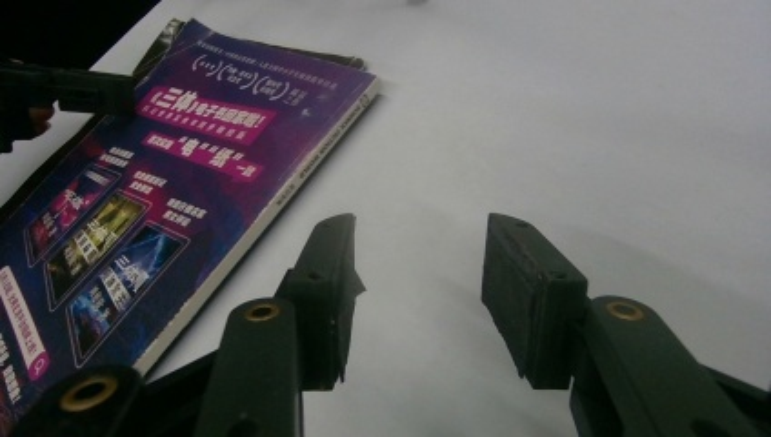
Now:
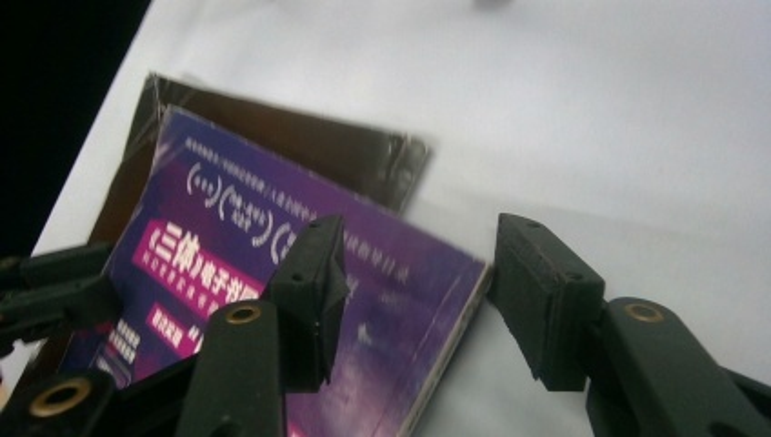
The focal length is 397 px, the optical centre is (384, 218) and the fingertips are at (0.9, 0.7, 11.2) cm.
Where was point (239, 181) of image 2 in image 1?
[236, 61]
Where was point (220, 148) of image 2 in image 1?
[225, 46]
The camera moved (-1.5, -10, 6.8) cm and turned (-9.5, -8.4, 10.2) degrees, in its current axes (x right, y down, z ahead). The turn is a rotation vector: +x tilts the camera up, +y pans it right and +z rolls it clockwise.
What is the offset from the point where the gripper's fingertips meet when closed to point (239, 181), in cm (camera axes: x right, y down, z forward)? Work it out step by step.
In image 1: (236, 61)
Lens distortion: small
Without the rotation = (236, 61) rotated by (9.5, 8.4, -10.2) degrees = (259, 15)
Shift in y = 15 - 181 = -166 px
Pixels from centre = 15 - 218 = -203 px
Depth = (focal length * move down - pixels from centre * move ahead) / shift = (397 * (-10) - (-203) * 6.8) / (-166) = (-3970 - (-1380.4)) / (-166) = -2589.6 / (-166) = 15.6 cm
Right of the camera = (x - centre x) * depth / focal length = (239 - 384) * 15.6 / 397 = -5.7 cm
Down from the camera = (y - centre y) * depth / focal length = (181 - 218) * 15.6 / 397 = -1.5 cm
Offset = (right, down, depth) - fingertips = (-5.7, -1.5, 15.6) - (0.9, 0.7, 11.2) = (-6.6, -2.2, 4.4) cm
Would closing now pinch that exact spot? no
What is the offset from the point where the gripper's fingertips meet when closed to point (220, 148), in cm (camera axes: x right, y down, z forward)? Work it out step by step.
In image 1: (225, 46)
Lens distortion: small
Without the rotation = (225, 46) rotated by (9.5, 8.4, -10.2) degrees = (245, 1)
Shift in y = 1 - 148 = -147 px
Pixels from centre = 1 - 218 = -217 px
Depth = (focal length * move down - pixels from centre * move ahead) / shift = (397 * (-10) - (-217) * 6.8) / (-147) = (-3970 - (-1475.6)) / (-147) = -2494.4 / (-147) = 17.0 cm
Right of the camera = (x - centre x) * depth / focal length = (220 - 384) * 17.0 / 397 = -7.0 cm
Down from the camera = (y - centre y) * depth / focal length = (148 - 218) * 17.0 / 397 = -3.0 cm
Offset = (right, down, depth) - fingertips = (-7.0, -3.0, 17.0) - (0.9, 0.7, 11.2) = (-7.9, -3.7, 5.8) cm
Would closing now pinch that exact spot? no
